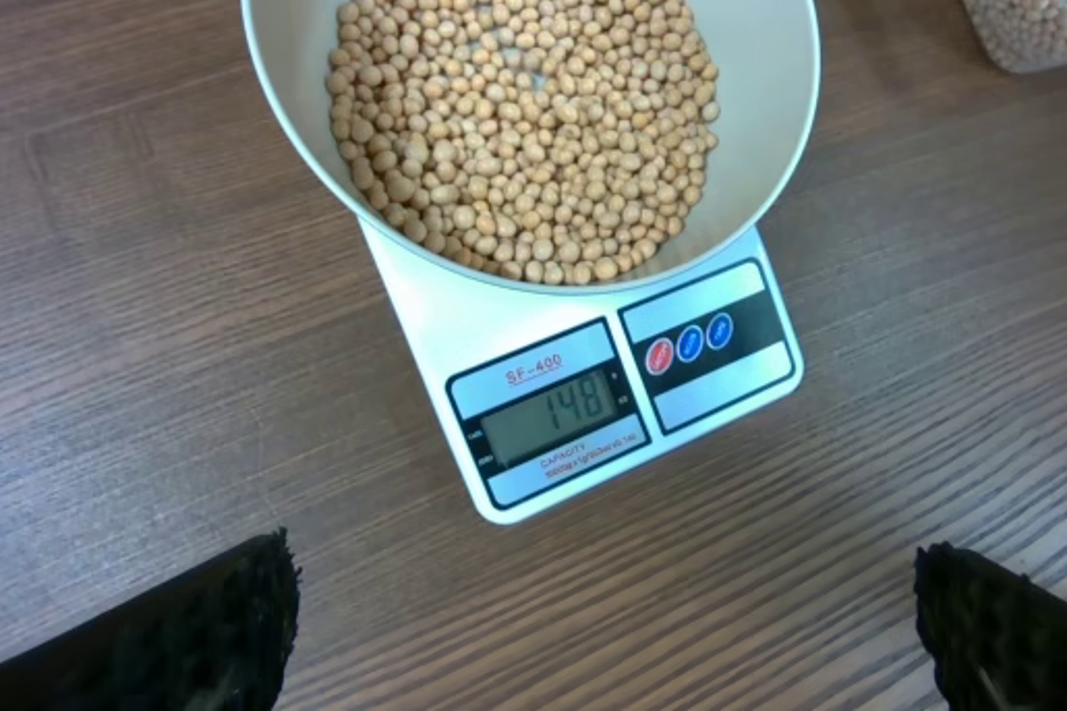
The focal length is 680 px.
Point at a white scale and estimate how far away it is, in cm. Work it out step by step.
Position in the image: (577, 382)
Edge pixels: (422, 379), (761, 243)
Size in pixels = √((761 - 422)² + (379 - 243)²) = 365 px
Real size ≈ 15.0 cm
Depth = focal length × real size / size in pixels = 680 × 15.0 / 365 = 27.9 cm
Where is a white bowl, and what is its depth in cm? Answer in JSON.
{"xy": [753, 5], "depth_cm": 23.6}
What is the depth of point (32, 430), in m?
0.235
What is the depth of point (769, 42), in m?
0.233
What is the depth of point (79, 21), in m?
0.254
